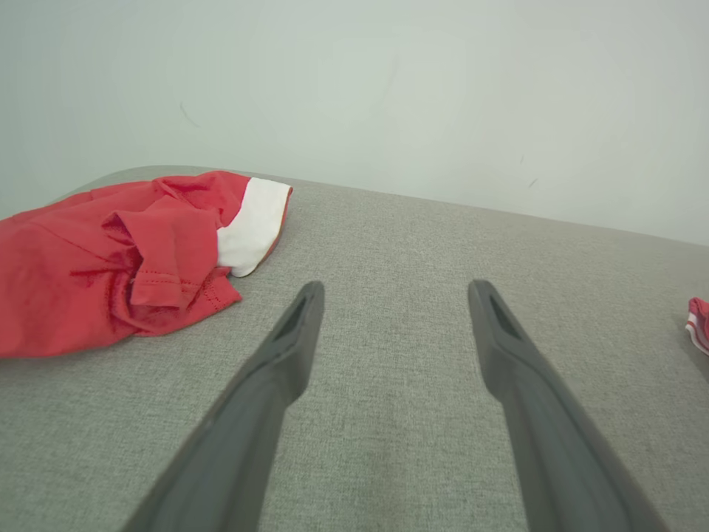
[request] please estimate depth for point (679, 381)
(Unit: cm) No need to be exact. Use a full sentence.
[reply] In this image, the depth of point (679, 381) is roughly 22 centimeters.
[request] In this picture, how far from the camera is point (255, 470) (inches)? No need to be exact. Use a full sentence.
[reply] The camera is separated from point (255, 470) by 3 inches.
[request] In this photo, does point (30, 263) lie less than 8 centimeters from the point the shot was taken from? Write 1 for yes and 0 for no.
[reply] 0
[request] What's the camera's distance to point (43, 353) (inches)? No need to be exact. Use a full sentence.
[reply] In this image, the depth of point (43, 353) is roughly 8 inches.
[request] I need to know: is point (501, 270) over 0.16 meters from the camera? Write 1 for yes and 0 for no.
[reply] 1
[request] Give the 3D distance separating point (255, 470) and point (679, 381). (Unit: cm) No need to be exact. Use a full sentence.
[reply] Measured point to point, point (255, 470) and point (679, 381) are 30 centimeters apart.
